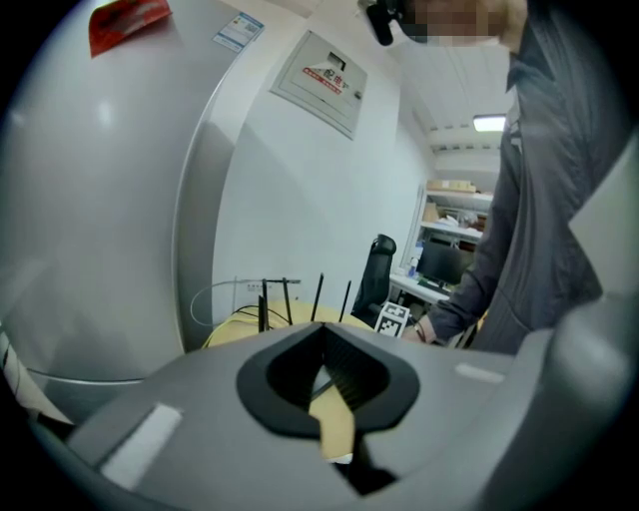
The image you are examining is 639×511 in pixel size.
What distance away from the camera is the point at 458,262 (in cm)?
113.3

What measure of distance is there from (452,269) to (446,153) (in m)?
1.75

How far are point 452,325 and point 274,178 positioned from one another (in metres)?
0.72

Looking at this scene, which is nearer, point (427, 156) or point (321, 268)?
point (321, 268)

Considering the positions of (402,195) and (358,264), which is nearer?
(358,264)

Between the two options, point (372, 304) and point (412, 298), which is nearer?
point (372, 304)

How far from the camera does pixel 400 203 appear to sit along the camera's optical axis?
1361 mm

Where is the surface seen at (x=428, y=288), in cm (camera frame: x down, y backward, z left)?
(34.3, -128.4, -105.6)

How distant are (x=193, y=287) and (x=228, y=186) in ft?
1.77

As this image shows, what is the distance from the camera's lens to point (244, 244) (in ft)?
1.82

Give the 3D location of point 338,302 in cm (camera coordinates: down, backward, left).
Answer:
(31.8, -95.0, -11.3)

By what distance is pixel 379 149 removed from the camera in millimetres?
776

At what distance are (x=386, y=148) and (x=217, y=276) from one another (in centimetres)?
117.2

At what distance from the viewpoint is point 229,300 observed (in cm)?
57.9

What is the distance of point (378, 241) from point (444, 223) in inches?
37.10

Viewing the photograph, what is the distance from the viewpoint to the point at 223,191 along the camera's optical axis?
1.514ft

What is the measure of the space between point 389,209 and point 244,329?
4.551 feet

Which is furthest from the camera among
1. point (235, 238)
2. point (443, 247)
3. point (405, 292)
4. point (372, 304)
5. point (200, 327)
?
point (405, 292)

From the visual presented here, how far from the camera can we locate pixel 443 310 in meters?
0.28

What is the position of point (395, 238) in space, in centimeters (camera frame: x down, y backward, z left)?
(-16.7, -145.1, -76.2)

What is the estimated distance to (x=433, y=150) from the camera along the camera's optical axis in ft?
5.31

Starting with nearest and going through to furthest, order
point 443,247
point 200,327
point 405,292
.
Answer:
point 200,327, point 443,247, point 405,292

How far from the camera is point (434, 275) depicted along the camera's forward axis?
1.30m
